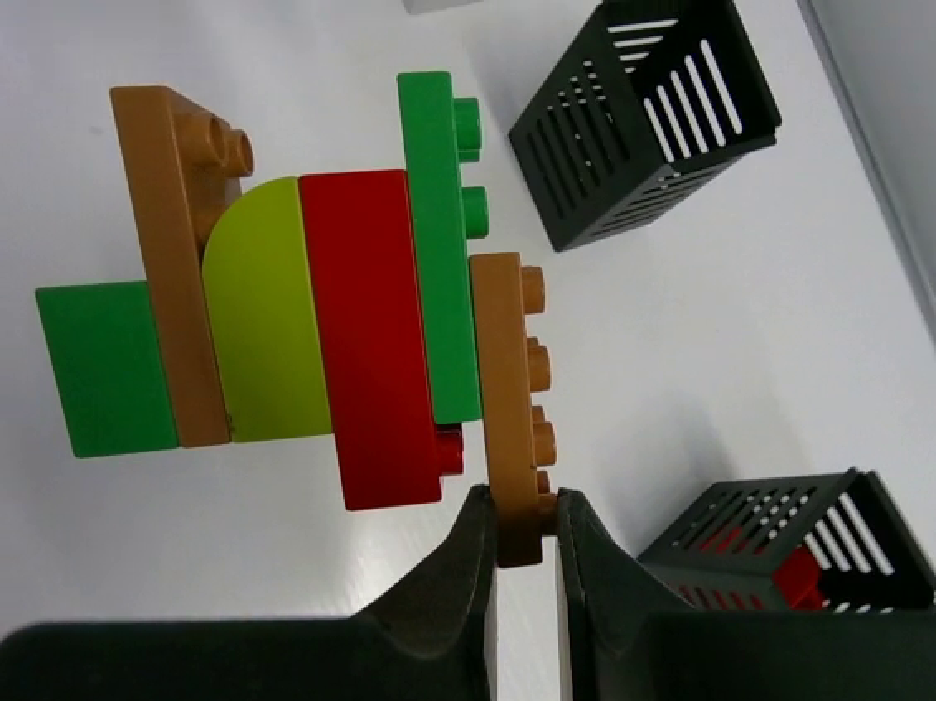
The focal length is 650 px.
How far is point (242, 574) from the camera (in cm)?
27.9
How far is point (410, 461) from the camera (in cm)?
12.5
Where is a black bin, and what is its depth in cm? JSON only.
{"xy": [617, 161], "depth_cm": 29.9}
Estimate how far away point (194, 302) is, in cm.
11.5
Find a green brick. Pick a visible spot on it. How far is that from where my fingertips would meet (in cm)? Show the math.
Where the fingertips would meet: at (529, 500), depth ≈ 14.9 cm
Green brick: at (101, 335), depth ≈ 11.6 cm
Forward = object depth − fingertip depth = 11.6 − 14.9 = -3.3 cm
Right of the fingertips ≈ -7.6 cm
Down from the fingertips ≈ -3.4 cm
Straight-line distance = √(forward² + right² + down²) = √((-3.3)² + (-7.6)² + (-3.4)²) = 9.0 cm
